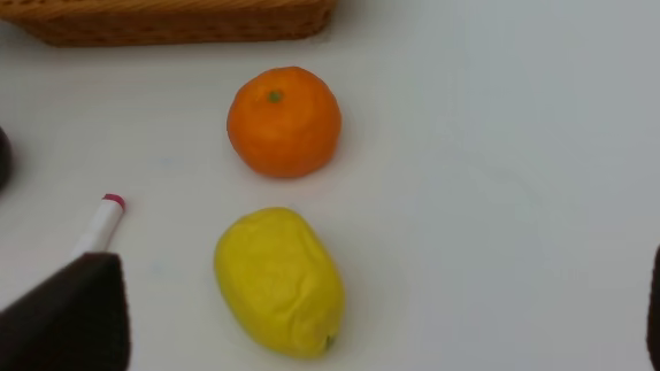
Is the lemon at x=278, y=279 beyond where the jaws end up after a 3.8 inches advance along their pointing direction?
Yes
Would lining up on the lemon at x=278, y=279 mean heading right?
No
